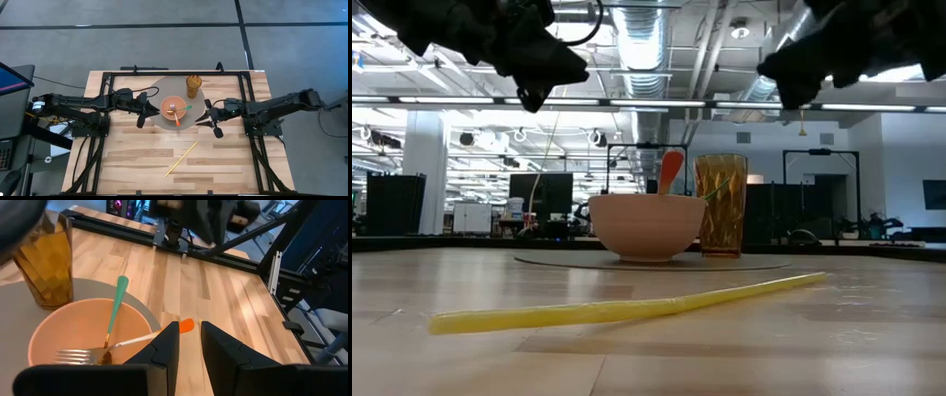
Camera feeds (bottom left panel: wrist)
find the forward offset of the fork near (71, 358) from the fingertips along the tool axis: approx. 11.4cm
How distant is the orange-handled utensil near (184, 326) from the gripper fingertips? approx. 14.3cm
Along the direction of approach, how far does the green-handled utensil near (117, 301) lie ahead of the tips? approx. 16.9cm
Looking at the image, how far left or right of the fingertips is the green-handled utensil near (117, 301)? 10.3cm to the left
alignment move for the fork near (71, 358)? 16.2cm to the left and 11.2cm down
